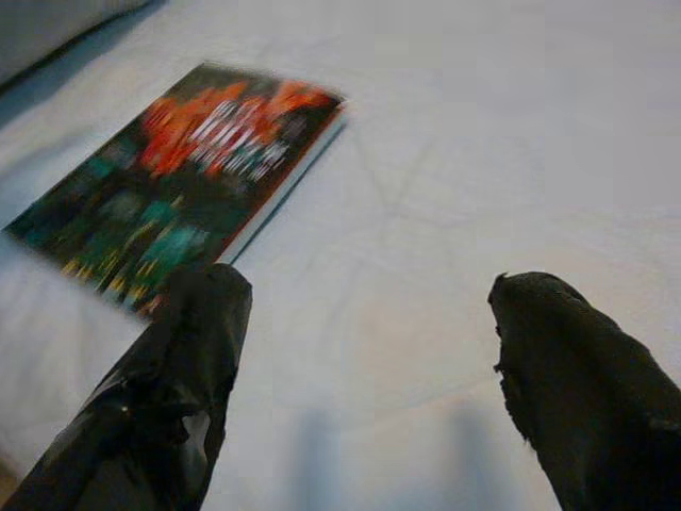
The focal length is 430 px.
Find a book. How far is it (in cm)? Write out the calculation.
Pixel: (178, 191)
Edges: (78, 278), (309, 83)
Size in pixels = sqrt((309 - 78)**2 + (278 - 83)**2) = 302 px
True size ~ 20.2 cm
Depth = focal length * true size / size in pixels = 430 * 20.2 / 302 = 28.8 cm
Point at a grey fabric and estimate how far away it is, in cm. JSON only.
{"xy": [36, 27], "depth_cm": 35.8}
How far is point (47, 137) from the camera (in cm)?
32.6
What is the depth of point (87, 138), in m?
0.321
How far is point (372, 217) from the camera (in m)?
0.261
